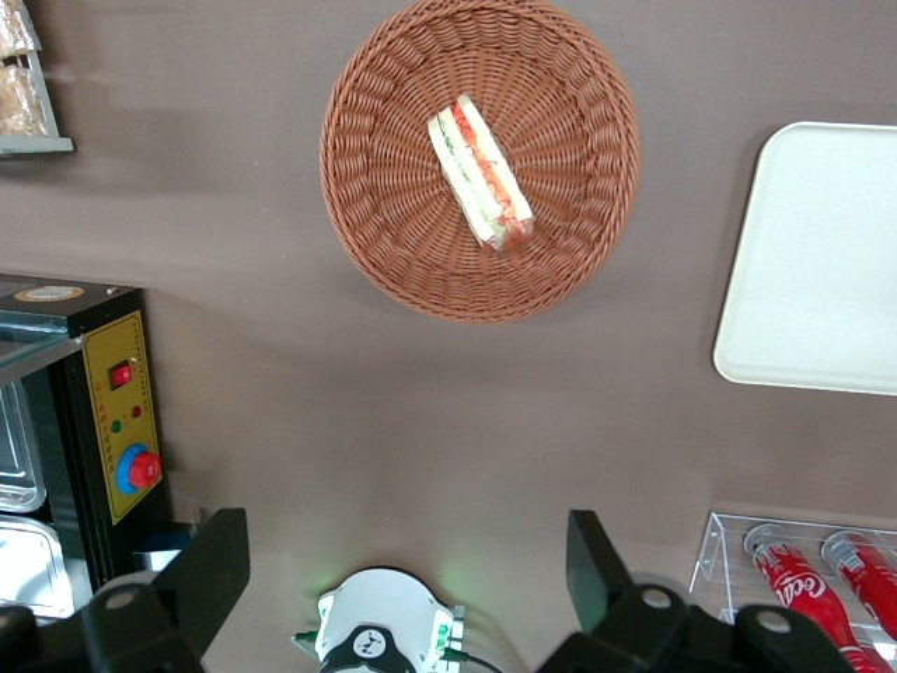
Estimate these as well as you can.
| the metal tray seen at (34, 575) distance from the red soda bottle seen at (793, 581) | 85.9 centimetres |
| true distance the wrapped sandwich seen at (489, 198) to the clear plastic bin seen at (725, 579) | 58.0 centimetres |
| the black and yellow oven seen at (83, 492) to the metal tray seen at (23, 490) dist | 8.9 centimetres |
